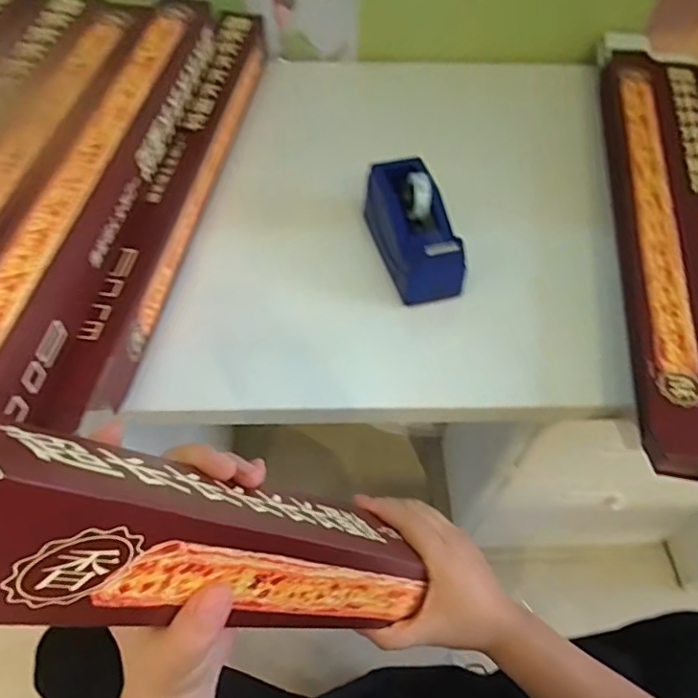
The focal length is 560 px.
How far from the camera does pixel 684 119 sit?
29.02 inches

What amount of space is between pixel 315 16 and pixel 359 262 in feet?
1.388

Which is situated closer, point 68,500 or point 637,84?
point 68,500

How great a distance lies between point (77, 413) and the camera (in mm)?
424

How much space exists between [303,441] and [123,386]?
0.859 meters

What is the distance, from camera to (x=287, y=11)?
0.844 metres

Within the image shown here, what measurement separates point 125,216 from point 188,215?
9.2 cm

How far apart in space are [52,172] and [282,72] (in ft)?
1.514

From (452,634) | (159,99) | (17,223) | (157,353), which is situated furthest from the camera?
(159,99)

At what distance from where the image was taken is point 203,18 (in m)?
0.706

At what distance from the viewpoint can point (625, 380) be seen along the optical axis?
54.2 centimetres

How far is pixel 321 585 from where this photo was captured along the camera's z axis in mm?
276

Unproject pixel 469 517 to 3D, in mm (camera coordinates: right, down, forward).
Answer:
(251, 361, 1142)

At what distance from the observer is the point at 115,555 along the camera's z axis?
16.1 cm

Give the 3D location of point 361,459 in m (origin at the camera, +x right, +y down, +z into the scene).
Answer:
(0.028, 0.274, 1.323)

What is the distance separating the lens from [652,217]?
0.621 meters

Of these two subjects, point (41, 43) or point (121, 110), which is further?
point (41, 43)

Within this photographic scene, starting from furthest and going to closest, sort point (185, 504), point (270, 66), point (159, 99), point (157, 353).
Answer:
point (270, 66)
point (159, 99)
point (157, 353)
point (185, 504)

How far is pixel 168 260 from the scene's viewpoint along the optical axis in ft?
1.855

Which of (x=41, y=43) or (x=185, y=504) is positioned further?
(x=41, y=43)

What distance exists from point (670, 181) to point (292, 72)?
52.1 cm

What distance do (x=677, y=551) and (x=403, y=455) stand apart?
0.648 meters

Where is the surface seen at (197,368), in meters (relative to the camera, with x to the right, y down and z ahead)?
(-0.140, 0.023, 0.519)
